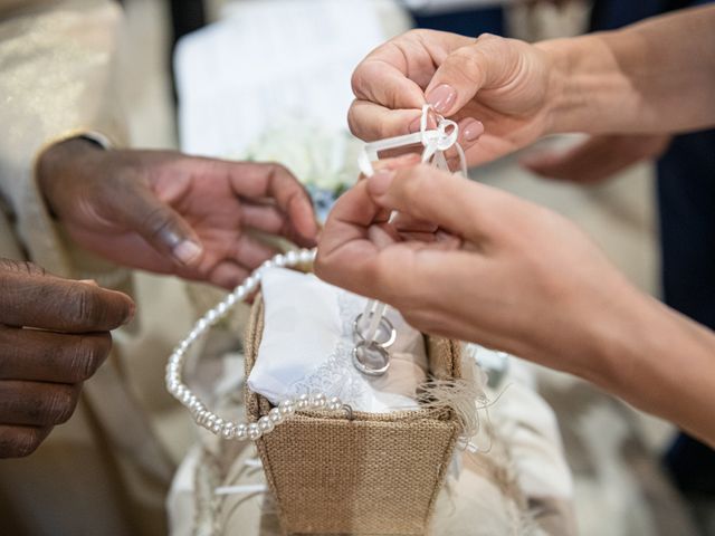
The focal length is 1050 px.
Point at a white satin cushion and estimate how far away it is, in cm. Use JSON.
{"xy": [329, 346], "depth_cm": 56.4}
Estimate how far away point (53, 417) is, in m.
0.578
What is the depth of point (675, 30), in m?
0.764
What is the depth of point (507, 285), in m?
0.489
